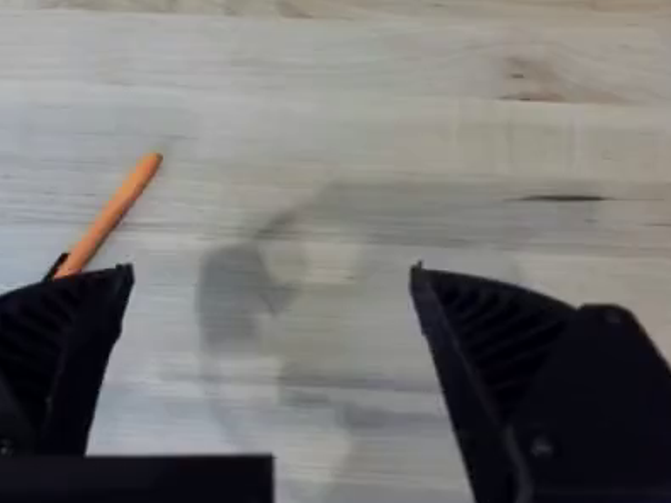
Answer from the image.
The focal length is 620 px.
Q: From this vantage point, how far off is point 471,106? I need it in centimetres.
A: 38.6 centimetres
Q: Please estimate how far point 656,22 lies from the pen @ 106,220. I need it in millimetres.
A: 353 millimetres
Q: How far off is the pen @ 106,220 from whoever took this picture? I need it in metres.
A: 0.362 metres
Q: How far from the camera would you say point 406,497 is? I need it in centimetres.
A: 38.9 centimetres
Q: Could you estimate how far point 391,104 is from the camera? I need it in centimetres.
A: 38.3 centimetres
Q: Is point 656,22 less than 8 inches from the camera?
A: no
